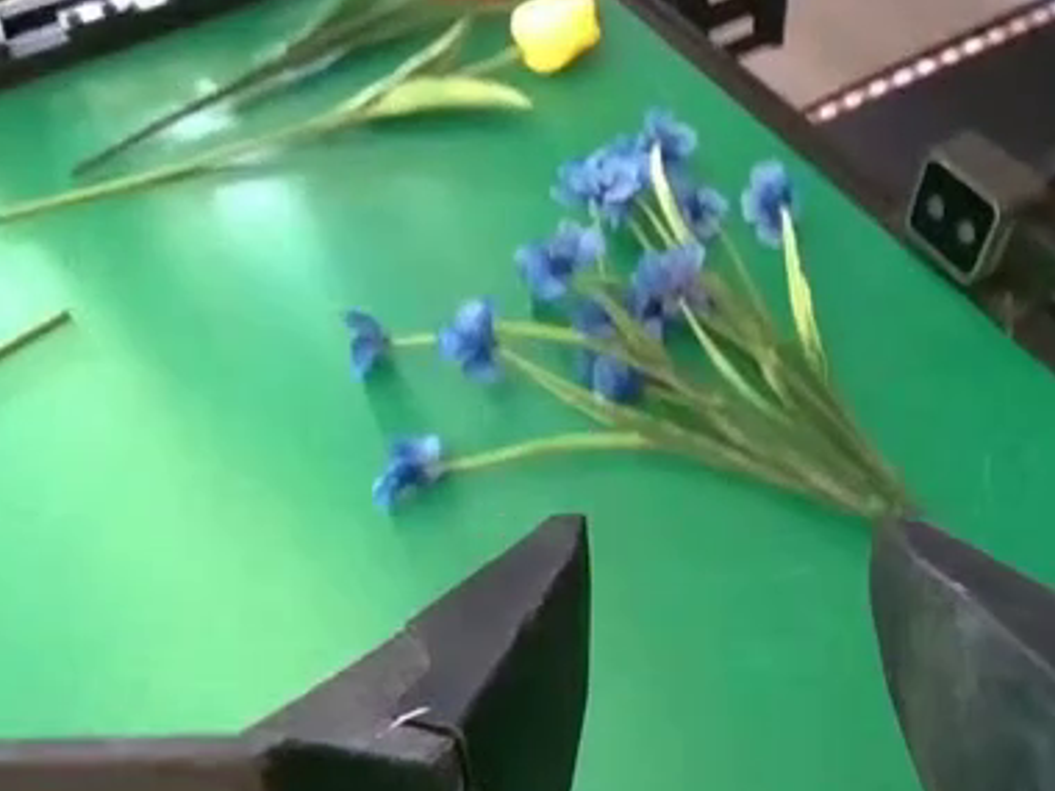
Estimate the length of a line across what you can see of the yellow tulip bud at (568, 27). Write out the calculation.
Real size ~ 4.6 cm
Opposite edges: (517, 44), (596, 18)
Apparent size = sqrt((596 - 517)**2 + (44 - 18)**2) = 83 px
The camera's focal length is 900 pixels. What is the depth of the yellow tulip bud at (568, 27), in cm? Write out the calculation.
Depth = focal length * real size / apparent size = 900 * 4.6 / 83 = 49.9 cm
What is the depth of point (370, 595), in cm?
32.3
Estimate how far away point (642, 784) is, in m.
0.278
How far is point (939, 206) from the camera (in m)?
0.382
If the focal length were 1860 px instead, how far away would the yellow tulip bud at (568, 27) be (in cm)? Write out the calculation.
Depth = focal length * real size / apparent size = 1860 * 4.6 / 83 = 103.1 cm
